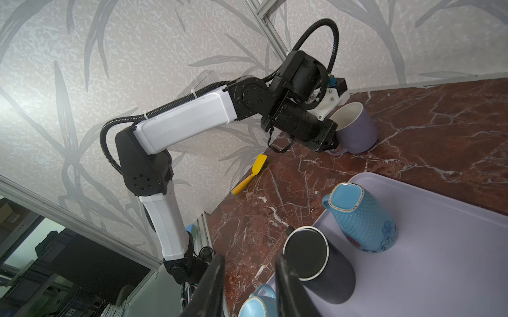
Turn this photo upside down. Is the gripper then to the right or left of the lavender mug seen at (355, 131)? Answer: right
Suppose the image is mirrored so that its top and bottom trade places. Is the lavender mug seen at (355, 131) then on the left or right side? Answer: right
